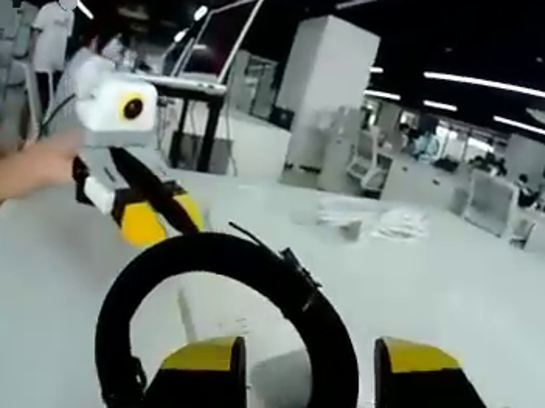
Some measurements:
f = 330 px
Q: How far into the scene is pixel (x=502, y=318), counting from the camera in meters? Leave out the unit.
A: 0.348
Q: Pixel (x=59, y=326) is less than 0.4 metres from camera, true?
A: Yes
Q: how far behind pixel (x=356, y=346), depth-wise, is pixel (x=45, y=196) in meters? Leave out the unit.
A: 0.115
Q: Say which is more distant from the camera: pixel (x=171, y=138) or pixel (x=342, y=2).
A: pixel (x=342, y=2)
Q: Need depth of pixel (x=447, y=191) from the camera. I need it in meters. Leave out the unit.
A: 2.417
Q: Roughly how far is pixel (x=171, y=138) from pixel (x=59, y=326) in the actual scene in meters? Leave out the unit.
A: 1.805
